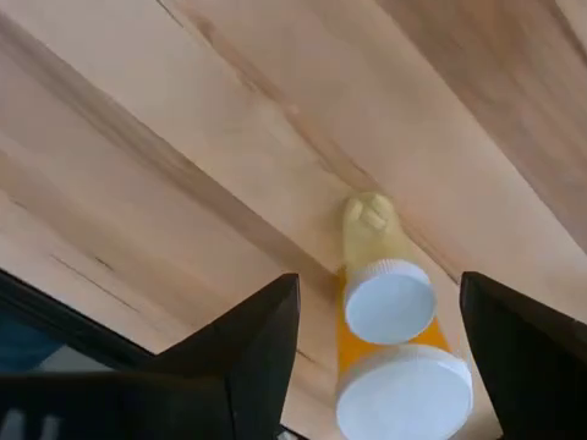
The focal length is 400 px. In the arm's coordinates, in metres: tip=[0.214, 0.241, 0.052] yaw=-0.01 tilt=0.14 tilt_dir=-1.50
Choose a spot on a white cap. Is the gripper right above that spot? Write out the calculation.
White cap: pixel (406, 389)
Where the gripper would land: (384, 279)
Gap right in the picture ≈ 0.007 m
Gap up in the picture ≈ -0.031 m
Picture right, in the arm's axes = (cos(yaw), sin(yaw)) = (cos(-0.01), sin(-0.01)) = (1.000, -0.010)
Picture up, in the arm's axes = (-sin(yaw), cos(yaw)) = (0.010, 1.000)
Move = gap right × picture right + gap up × picture up = 0.007 × (1.000, -0.010) + (-0.031) × (0.010, 1.000) = (0.007, -0.031) m
New position = tip + move = (0.214, 0.241) + (0.007, -0.031) = (0.221, 0.210) m
Distance to move = √(0.007² + (-0.031)²) = 0.032 m
Lined up (within 0.02 m)? 0.032 ≥ 0.02, so no
